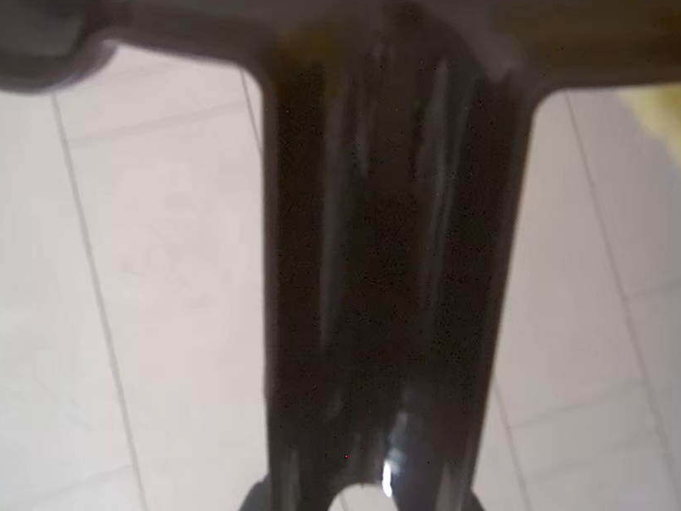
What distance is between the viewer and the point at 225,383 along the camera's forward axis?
409 millimetres

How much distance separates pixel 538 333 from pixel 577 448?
8.5cm

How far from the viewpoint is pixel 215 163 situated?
407mm

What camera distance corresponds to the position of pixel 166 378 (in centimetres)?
40.3

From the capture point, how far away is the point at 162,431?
0.403m

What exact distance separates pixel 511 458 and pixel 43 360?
0.341 m

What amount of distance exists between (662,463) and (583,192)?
0.206m

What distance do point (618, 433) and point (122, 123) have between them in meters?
0.436

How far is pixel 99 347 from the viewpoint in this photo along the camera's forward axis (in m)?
0.396

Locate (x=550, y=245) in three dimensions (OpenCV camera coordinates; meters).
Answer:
(0.168, -0.009, 0.443)

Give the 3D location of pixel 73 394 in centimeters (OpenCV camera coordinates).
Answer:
(-18.0, 8.5, 39.4)

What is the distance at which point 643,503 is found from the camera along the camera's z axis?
1.475ft

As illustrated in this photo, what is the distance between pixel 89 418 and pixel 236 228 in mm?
153

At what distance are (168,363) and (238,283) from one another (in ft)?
0.226

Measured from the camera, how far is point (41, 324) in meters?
0.391

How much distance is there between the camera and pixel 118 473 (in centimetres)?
39.9

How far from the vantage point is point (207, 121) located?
40.6cm

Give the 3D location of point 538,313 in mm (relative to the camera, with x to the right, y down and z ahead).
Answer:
(155, 41, 441)
